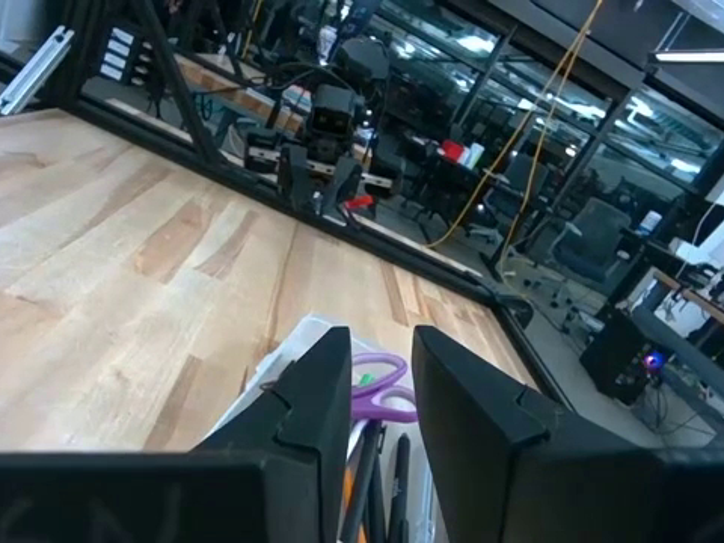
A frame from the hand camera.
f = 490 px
> What is the depth value of the spot at [445, 382]? Roughly is fine.
approximately 8 cm
> Please report the distance between the lens and the spot at [33, 125]. Roughly is fine.
approximately 58 cm
> What depth does the camera see the spot at [481, 26] at? Roughly is fine.
approximately 393 cm
